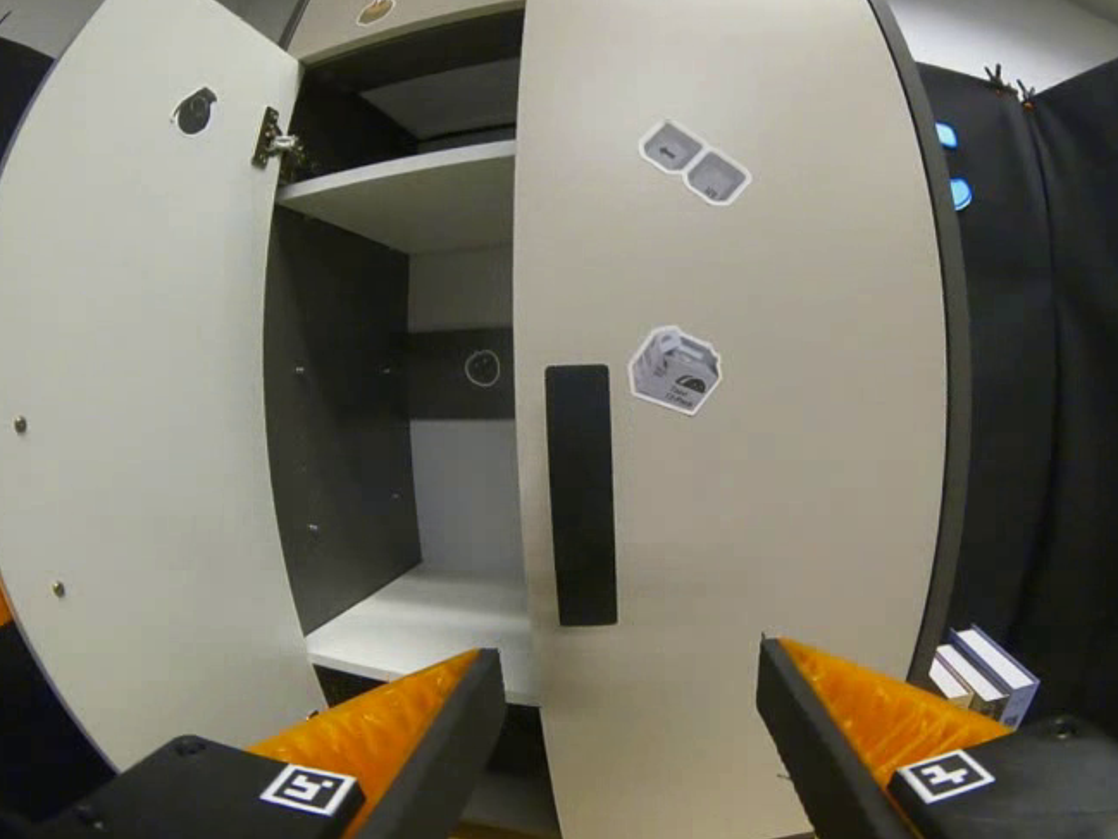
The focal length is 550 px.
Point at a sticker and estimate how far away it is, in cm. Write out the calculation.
Pixel: (674, 367)
Edges: (636, 351), (712, 389)
Span in the image = sqrt((712 - 636)^2 + (389 - 351)^2) = 85 px
Physical span: about 4.5 cm
Distance from the camera = focal length * physical span / span in the image = 550 * 4.5 / 85 = 29.1 cm
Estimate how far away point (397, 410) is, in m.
0.616
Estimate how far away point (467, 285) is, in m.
0.636
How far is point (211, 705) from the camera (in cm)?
25.3
